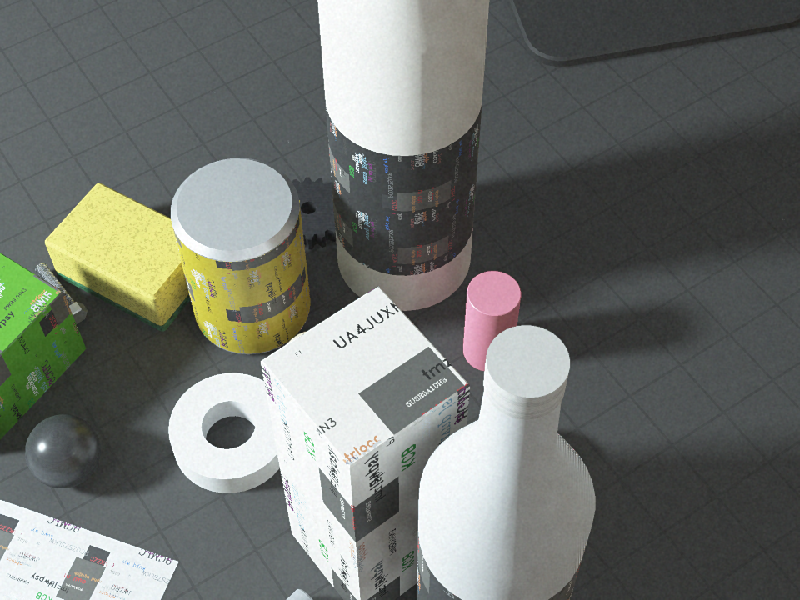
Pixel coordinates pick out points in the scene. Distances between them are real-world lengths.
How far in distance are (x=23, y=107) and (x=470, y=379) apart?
0.384m

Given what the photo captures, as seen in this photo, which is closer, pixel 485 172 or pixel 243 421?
pixel 243 421

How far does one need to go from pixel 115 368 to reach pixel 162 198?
0.134 m

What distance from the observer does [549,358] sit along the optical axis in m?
0.467

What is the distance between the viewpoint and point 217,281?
74.8cm

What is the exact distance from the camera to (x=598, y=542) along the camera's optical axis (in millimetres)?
749

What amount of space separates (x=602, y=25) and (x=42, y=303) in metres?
0.458

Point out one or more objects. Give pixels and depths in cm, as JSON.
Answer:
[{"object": "bolt", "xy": [75, 307], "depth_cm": 82.3}, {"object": "cylinder", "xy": [488, 313], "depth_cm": 75.7}]

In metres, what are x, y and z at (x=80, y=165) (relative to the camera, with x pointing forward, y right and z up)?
(0.902, -0.221, 0.093)

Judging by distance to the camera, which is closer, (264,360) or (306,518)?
(264,360)

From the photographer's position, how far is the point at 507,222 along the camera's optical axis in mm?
874

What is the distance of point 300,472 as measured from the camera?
2.112 feet

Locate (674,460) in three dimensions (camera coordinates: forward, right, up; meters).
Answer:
(0.777, 0.164, -0.096)

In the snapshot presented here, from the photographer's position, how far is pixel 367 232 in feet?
2.541

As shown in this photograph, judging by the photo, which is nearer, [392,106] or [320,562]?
[392,106]

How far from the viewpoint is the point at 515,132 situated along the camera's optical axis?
91.8 cm

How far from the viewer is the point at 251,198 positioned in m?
0.747

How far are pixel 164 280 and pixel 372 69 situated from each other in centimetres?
22.2
